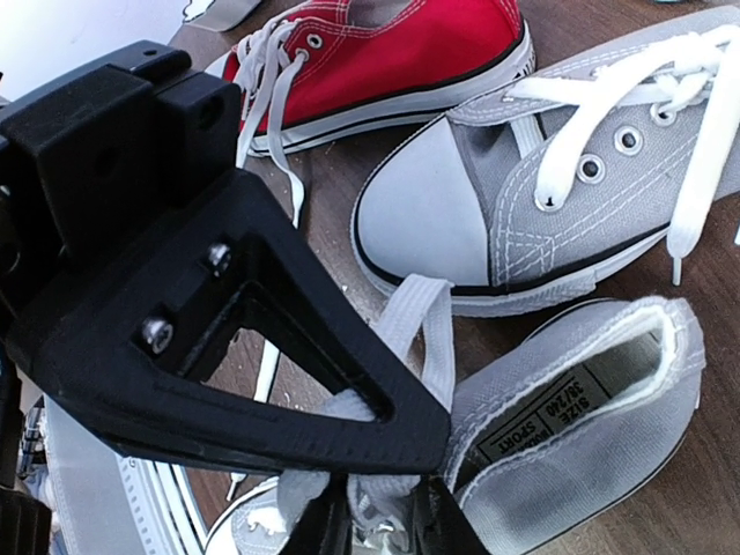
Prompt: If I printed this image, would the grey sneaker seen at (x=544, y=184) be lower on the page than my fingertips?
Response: No.

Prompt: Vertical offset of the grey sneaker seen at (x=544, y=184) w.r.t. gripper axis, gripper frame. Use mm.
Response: up by 69

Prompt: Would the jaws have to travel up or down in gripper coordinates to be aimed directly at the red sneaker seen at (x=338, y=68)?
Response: up

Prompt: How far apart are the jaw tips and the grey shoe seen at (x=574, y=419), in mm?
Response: 62

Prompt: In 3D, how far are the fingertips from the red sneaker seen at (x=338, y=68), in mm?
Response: 188

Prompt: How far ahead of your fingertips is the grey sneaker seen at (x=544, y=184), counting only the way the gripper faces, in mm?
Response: 42

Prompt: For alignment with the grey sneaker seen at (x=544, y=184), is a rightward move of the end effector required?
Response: Yes.

